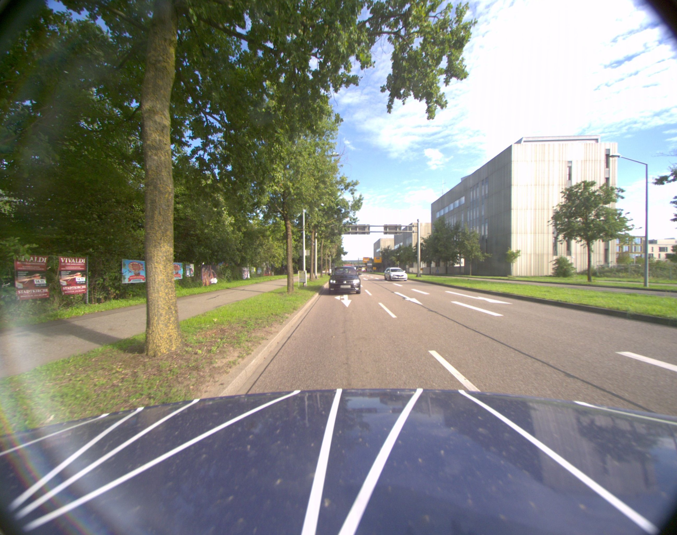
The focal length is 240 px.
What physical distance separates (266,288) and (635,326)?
57.2ft

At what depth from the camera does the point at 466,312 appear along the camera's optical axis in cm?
849

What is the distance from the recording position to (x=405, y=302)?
11.0 m

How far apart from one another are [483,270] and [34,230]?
59.4 m

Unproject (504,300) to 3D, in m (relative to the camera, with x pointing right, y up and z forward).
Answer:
(7.66, -1.39, 11.06)

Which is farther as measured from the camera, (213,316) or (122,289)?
(122,289)

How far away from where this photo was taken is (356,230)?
29.0m

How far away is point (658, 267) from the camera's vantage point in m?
39.2

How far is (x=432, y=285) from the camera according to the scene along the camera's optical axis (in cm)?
1957

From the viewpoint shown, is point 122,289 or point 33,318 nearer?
point 33,318

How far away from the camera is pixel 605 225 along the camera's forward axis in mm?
20862

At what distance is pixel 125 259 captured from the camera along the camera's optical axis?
33.6 ft

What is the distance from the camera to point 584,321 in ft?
22.4

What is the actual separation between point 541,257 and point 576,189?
2457 centimetres

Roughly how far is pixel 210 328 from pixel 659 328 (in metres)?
11.1

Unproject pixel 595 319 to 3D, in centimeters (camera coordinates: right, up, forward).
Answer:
(759, -145, 706)

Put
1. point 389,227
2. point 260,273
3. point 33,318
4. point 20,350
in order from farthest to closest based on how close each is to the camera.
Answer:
point 260,273 > point 389,227 > point 33,318 > point 20,350

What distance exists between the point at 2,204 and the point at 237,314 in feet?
35.3

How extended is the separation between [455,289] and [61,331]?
58.0 ft

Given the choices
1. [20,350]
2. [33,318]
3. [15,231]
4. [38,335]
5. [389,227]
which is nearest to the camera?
[20,350]

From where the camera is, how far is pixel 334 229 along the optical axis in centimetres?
2461

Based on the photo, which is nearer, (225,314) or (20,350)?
(20,350)

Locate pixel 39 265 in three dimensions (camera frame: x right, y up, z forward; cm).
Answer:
(-845, 12, 669)
